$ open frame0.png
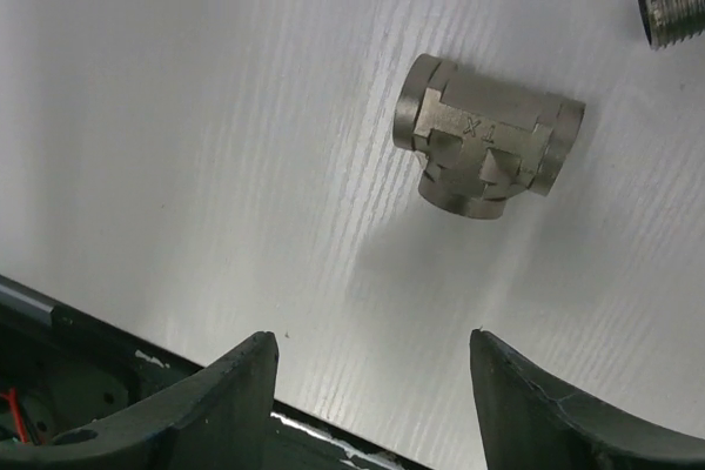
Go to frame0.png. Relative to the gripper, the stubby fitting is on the right.
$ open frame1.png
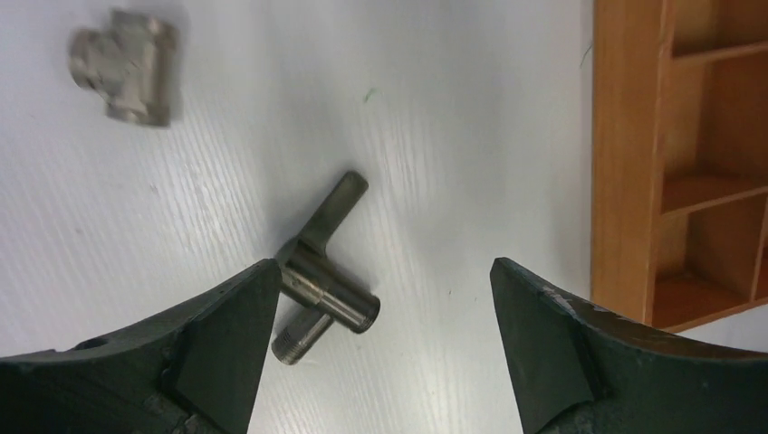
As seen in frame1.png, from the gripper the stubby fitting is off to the left.
